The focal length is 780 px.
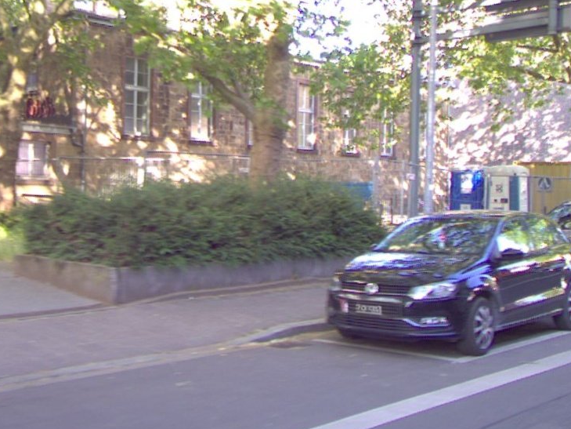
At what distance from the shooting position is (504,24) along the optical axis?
1649 centimetres

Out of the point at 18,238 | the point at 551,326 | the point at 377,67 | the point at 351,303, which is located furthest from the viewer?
the point at 377,67

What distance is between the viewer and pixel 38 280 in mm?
10901

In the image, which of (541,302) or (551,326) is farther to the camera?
(551,326)

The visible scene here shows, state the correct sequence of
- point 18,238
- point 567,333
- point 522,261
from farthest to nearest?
point 18,238, point 567,333, point 522,261

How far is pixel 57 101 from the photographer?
27986 mm

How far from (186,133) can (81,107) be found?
5402mm

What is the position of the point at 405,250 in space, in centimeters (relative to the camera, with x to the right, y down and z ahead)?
(126, 38, 895)

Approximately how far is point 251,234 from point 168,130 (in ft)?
65.6

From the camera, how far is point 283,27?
12.8 meters

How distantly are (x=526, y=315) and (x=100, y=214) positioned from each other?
17.2 feet

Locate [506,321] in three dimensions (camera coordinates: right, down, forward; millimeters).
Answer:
(2289, 1086, 8983)

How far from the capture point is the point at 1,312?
28.9 feet

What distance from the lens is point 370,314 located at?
27.8 feet

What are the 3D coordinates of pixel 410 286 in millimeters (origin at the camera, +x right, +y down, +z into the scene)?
(1212, 699, 8303)

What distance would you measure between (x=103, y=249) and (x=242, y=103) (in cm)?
413

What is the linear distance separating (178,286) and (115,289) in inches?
43.7

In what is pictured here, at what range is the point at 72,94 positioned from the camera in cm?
2737

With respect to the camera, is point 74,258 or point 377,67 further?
point 377,67

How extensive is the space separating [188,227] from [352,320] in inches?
126

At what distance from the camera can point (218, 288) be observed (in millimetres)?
11259

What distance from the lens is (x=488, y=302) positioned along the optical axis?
8.53 m

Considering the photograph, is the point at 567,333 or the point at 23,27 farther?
the point at 23,27
